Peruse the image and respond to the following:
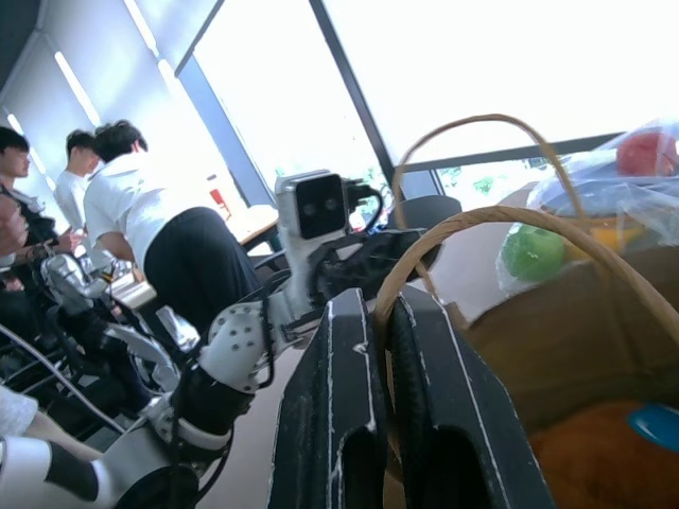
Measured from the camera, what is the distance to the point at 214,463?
407 millimetres

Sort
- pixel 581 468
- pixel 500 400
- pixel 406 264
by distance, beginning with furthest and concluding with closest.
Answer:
pixel 581 468 > pixel 406 264 > pixel 500 400

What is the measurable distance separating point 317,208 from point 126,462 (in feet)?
0.872

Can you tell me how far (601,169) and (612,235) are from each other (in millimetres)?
73

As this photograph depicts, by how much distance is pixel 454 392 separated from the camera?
6.4cm

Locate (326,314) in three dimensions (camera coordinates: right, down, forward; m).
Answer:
(-0.001, 0.012, 0.082)

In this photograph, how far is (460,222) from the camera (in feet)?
0.349

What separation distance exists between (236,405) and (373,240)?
0.197 m

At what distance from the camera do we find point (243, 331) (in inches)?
13.91

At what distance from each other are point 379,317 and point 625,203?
0.457 m

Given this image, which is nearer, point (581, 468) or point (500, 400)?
point (500, 400)

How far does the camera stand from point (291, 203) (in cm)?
29.4

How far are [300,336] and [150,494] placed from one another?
175 mm

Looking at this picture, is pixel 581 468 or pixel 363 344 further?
pixel 581 468

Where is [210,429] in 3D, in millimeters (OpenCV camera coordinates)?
(-107, 152, 361)

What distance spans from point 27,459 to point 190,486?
12.3cm

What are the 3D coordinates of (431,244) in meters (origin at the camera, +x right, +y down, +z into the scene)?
(0.024, -0.003, 0.101)

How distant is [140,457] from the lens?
0.346 metres

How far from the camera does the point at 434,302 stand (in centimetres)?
8.4

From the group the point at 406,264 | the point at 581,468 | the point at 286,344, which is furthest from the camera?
the point at 286,344

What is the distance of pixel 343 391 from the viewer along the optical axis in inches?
2.48

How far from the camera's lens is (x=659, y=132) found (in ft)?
1.481
